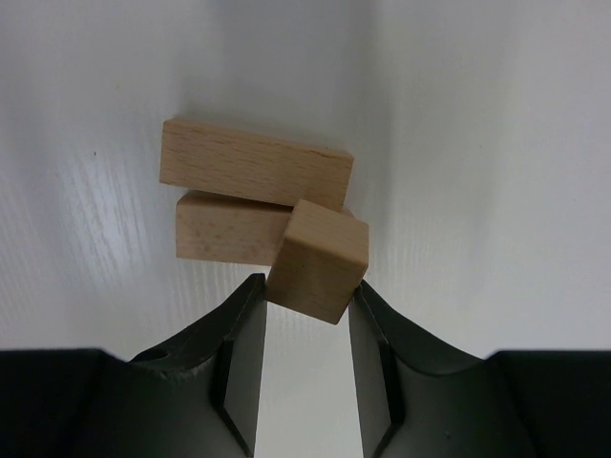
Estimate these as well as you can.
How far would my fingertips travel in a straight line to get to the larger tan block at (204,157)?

approx. 65 millimeters

